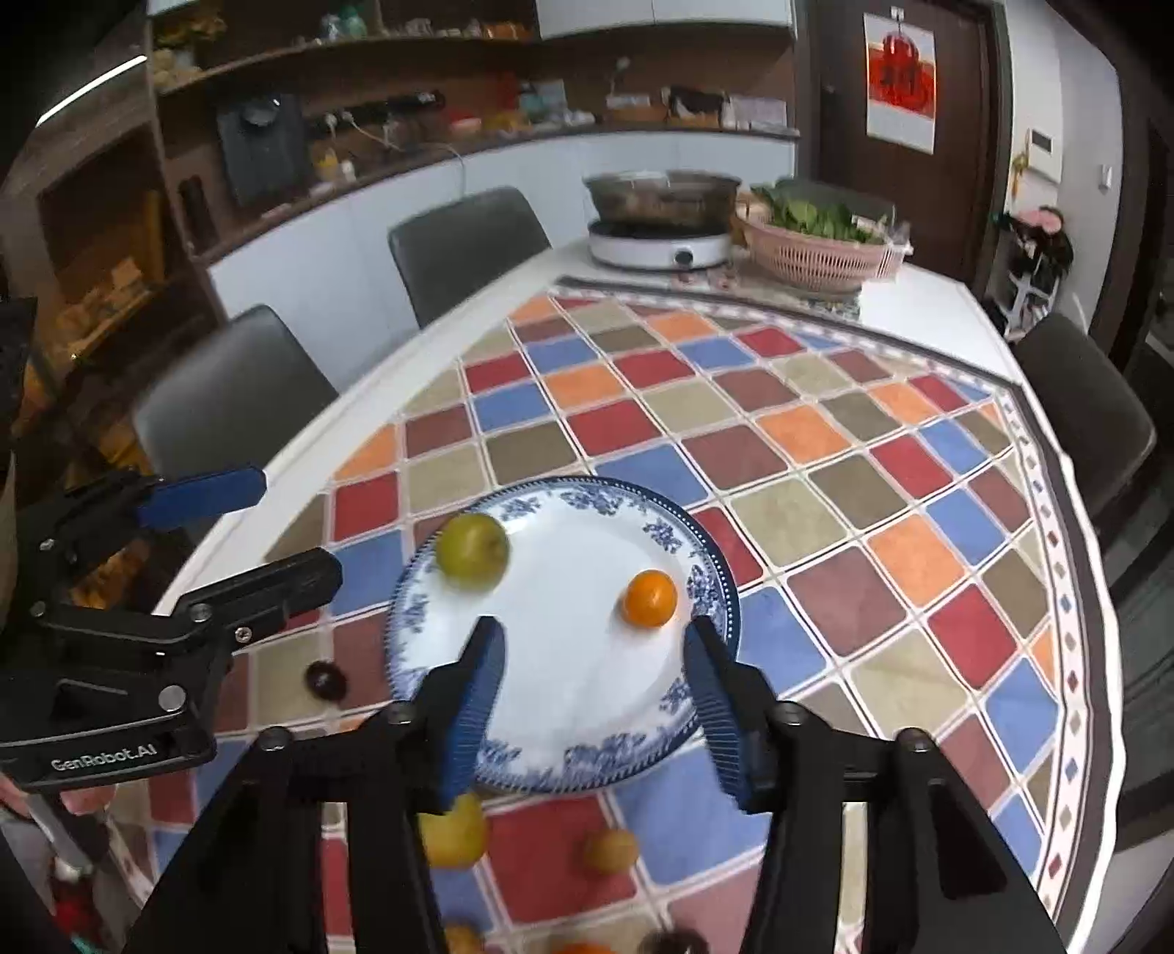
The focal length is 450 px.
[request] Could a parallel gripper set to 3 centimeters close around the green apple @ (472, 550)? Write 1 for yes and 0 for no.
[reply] 0
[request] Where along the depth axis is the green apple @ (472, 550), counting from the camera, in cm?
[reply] 26.3 centimeters
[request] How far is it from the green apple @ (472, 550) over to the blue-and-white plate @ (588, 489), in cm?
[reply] 10.0 centimeters
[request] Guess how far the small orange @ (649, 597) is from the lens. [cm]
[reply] 24.8 centimeters
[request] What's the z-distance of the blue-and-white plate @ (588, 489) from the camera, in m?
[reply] 0.326 meters
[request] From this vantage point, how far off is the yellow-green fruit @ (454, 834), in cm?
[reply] 15.6 centimeters
